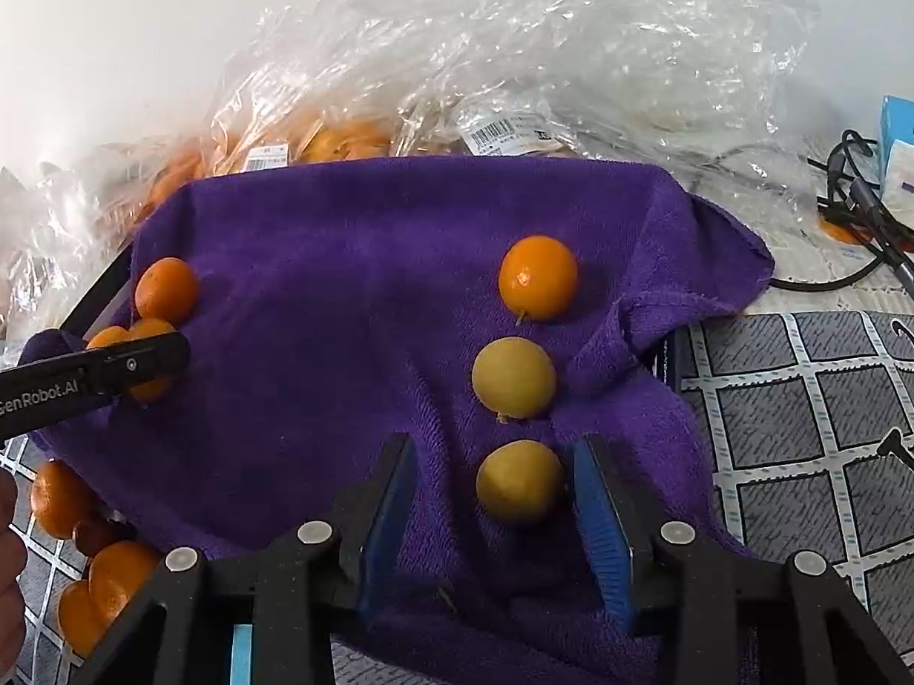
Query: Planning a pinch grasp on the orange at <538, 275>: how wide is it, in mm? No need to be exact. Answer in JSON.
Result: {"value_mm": 29}
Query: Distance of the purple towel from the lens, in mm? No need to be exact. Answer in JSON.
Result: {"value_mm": 200}
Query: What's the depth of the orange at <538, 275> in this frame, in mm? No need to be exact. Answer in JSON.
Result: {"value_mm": 167}
